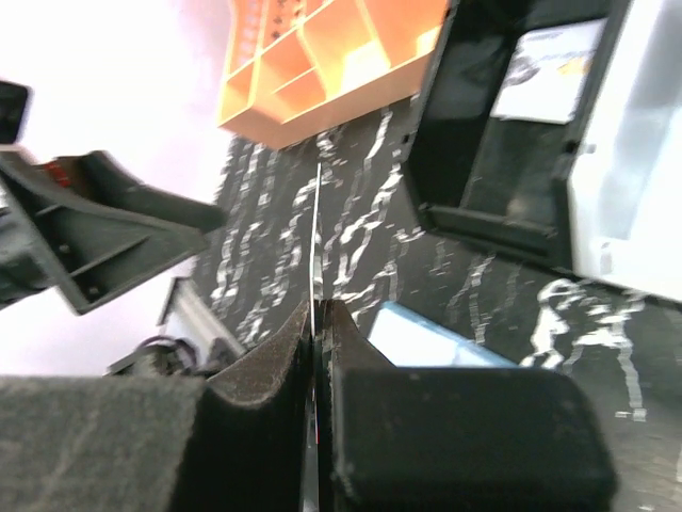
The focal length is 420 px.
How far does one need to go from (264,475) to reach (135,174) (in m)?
0.690

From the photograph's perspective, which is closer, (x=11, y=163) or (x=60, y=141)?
(x=11, y=163)

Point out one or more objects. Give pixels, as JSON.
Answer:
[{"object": "credit cards", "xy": [318, 229]}]

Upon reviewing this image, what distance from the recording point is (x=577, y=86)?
0.278m

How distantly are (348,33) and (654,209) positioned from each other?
31.4cm

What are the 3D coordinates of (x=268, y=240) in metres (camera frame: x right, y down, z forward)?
(-0.096, -0.025, 0.549)

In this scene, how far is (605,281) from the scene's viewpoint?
22.6 centimetres

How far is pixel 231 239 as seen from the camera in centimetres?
62.8

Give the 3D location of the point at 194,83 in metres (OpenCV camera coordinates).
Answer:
(-0.233, -0.278, 0.658)

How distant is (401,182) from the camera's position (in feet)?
1.289

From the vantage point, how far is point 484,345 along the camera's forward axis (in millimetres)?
303

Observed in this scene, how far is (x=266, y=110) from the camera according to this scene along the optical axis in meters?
0.475

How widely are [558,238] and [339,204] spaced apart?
260 millimetres

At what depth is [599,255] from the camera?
8.58 inches

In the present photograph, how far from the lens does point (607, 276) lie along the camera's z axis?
22.3 cm

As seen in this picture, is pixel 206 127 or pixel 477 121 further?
pixel 206 127

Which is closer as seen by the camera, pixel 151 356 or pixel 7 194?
pixel 7 194

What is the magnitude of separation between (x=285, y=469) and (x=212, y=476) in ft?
0.107
